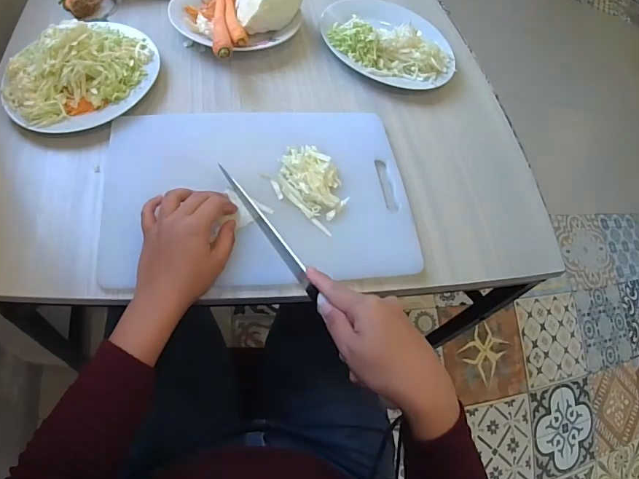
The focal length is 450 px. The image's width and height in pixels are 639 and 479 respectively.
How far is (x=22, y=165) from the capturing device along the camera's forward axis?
1.477ft

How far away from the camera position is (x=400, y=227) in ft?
1.691

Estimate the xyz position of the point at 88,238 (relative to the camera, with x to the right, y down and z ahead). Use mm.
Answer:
(-242, 1, 429)

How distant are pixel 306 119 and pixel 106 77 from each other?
26.2cm

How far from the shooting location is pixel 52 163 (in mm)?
463

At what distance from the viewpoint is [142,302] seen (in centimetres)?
37.7

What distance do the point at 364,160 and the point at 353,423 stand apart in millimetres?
324

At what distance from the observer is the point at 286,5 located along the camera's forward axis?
583 mm

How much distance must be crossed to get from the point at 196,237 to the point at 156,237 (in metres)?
0.041

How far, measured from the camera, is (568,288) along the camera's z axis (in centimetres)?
144.9

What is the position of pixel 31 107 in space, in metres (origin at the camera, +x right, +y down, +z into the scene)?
(-0.350, -0.165, 0.454)

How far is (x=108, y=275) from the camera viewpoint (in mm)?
417

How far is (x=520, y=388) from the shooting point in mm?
1235

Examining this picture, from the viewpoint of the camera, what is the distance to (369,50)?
616mm

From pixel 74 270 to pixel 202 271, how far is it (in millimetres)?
141

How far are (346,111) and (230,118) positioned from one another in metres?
0.159

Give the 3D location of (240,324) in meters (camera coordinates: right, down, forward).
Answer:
(-0.202, 0.225, 1.159)
